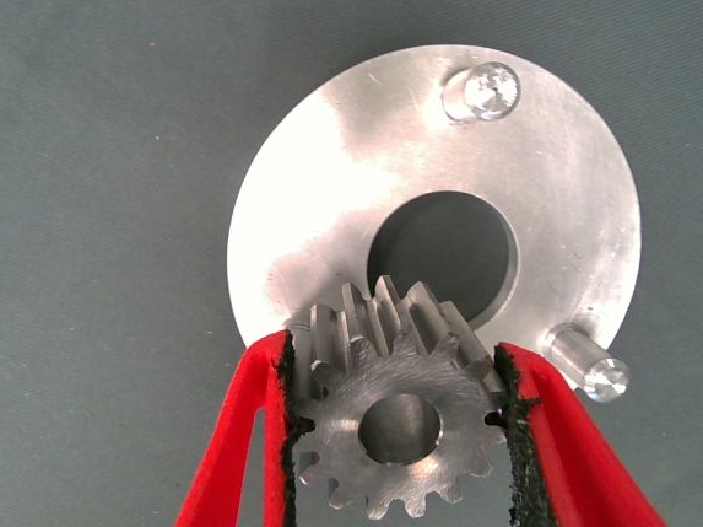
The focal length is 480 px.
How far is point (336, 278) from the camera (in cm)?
14.9
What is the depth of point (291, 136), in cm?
13.9
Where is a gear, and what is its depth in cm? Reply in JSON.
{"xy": [398, 382], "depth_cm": 8.6}
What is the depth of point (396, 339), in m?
0.085
